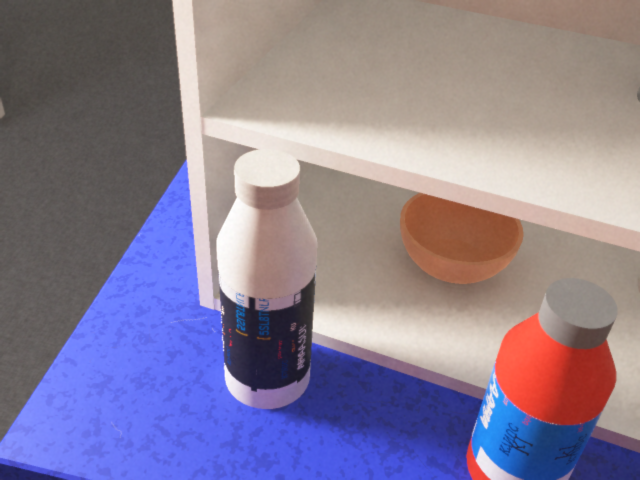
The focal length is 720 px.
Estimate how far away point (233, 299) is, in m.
0.36
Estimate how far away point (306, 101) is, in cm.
39.0
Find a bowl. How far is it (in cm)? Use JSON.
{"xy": [458, 239], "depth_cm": 50.9}
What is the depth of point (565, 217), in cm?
32.7
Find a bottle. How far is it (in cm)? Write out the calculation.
Position in the image: (267, 283)
Edges: (219, 279), (315, 279)
Apparent size = 315 − 219 = 96 px
True size ≈ 4.8 cm
Depth = focal length × true size / apparent size = 720 × 4.8 / 96 = 36.0 cm
